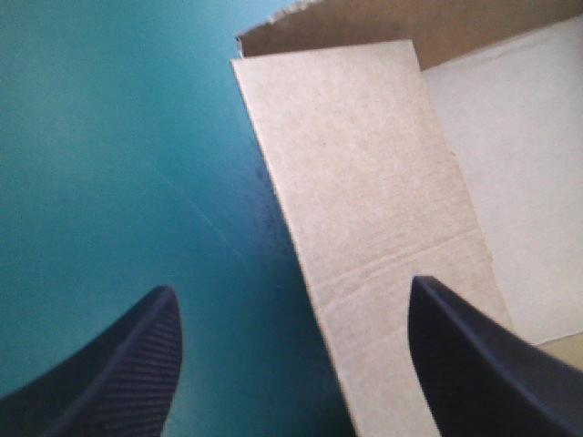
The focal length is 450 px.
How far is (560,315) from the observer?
0.266m

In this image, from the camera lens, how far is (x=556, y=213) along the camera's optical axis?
27.1cm

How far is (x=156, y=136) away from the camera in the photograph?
11.70 inches

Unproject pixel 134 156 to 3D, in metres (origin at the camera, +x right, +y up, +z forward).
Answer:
(-0.101, 0.026, 0.297)

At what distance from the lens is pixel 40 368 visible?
0.293 m

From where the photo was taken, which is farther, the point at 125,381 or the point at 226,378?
the point at 226,378

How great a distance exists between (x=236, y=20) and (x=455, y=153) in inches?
6.51

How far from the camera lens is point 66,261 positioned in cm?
29.6

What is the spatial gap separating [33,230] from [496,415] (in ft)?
0.994

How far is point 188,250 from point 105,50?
14.6cm

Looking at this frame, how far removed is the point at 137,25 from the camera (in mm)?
303

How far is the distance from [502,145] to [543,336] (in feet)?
0.379

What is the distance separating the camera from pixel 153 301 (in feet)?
0.346

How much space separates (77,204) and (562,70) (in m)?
0.316

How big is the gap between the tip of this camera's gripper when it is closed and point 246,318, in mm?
173

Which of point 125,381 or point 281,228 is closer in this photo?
point 125,381

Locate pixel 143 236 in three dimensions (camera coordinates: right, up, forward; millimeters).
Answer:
(-94, -26, 293)

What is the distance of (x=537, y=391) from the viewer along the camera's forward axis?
67 millimetres

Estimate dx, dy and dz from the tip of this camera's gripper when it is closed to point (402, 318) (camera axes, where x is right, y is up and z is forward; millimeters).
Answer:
(44, -18, 62)

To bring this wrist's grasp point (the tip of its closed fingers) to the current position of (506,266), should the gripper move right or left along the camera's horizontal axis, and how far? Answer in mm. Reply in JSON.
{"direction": "right", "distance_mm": 128}

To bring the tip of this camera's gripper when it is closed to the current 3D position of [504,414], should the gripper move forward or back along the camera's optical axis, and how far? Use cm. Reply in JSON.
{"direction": "back", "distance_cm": 5.0}

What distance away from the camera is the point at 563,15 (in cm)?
27.3

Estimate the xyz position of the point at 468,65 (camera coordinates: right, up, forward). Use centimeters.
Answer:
(11.2, 8.1, 28.1)

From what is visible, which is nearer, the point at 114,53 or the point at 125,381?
the point at 125,381

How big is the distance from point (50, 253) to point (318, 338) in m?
0.182
